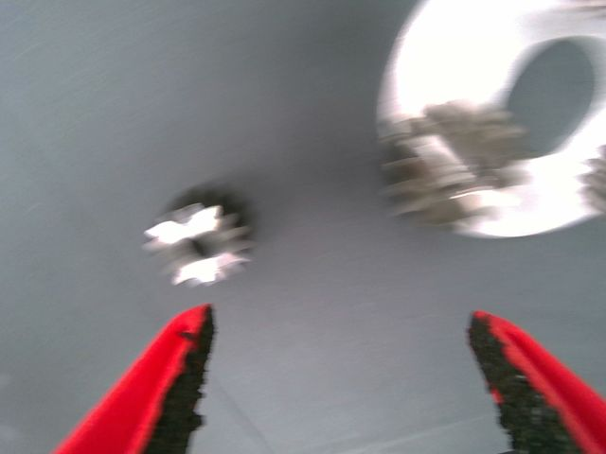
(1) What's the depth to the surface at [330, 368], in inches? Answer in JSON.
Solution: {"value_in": 9.8}
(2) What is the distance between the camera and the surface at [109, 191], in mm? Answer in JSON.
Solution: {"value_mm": 177}
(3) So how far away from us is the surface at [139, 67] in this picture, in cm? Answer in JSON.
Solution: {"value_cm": 15.0}
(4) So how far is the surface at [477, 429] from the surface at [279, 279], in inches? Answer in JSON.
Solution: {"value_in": 8.7}
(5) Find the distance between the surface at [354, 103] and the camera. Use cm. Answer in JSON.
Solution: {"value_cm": 15.9}
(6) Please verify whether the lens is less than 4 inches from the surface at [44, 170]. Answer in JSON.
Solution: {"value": false}
